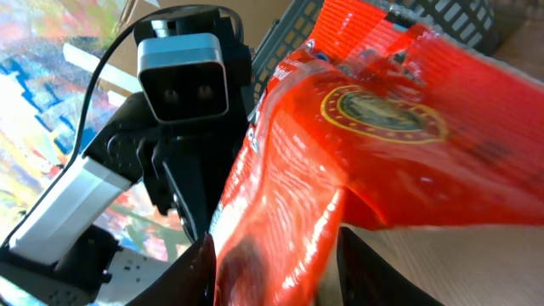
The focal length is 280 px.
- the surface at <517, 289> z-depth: 0.291 m.
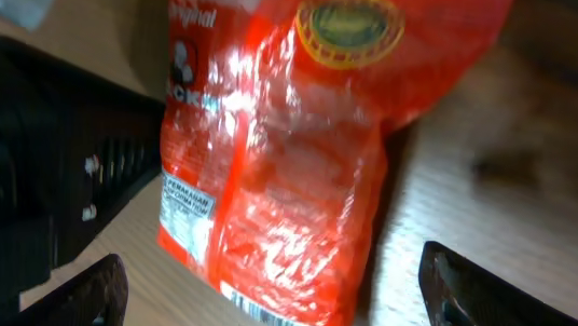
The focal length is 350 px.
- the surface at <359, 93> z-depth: 0.097 m.
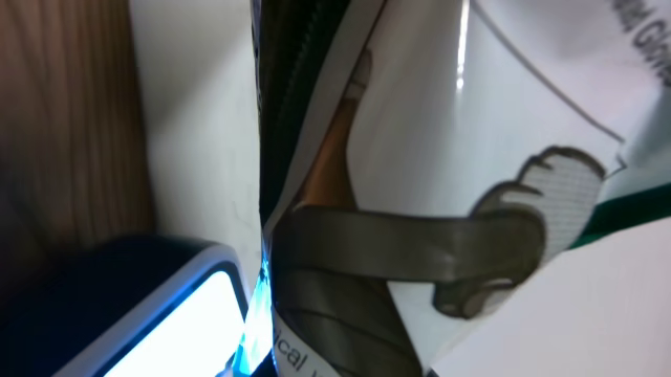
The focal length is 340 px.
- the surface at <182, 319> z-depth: 0.159 m.
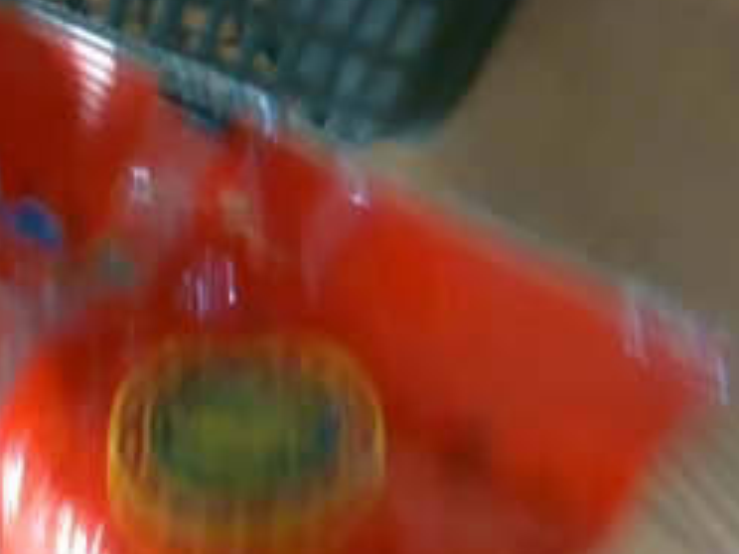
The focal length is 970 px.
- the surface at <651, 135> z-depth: 0.426 m.
